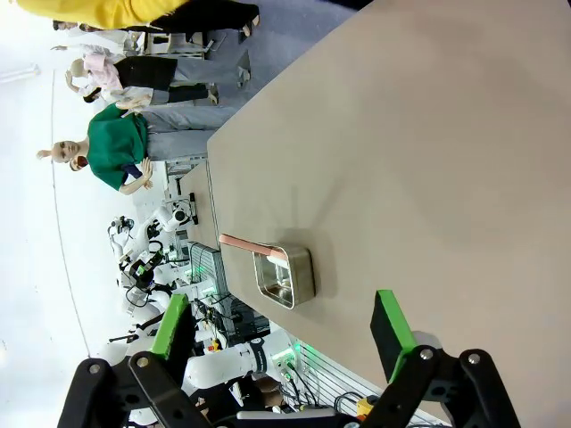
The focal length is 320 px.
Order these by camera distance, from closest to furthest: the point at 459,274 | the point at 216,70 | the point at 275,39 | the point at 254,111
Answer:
the point at 459,274, the point at 254,111, the point at 275,39, the point at 216,70

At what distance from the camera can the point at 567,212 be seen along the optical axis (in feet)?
0.70

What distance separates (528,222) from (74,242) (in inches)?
181.04

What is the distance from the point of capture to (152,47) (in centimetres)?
278.2

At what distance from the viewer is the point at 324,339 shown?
2.063 feet

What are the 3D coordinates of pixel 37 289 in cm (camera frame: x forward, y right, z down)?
(338.1, -337.1, 94.5)

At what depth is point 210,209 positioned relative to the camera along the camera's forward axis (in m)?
2.24

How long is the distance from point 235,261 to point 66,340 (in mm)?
4056

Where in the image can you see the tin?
(285,277)

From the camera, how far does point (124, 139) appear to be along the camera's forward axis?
1690 millimetres

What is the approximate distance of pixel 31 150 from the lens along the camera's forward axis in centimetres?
344.1

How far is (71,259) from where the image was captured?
11.943 ft

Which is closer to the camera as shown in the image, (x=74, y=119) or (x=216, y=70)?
(x=216, y=70)

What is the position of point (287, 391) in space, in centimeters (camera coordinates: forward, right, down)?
(119.3, 0.4, 70.2)

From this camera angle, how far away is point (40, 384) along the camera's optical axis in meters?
3.23

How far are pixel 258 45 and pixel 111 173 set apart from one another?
1708 millimetres

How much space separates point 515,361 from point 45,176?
4862 mm

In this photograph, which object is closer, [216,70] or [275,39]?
[275,39]
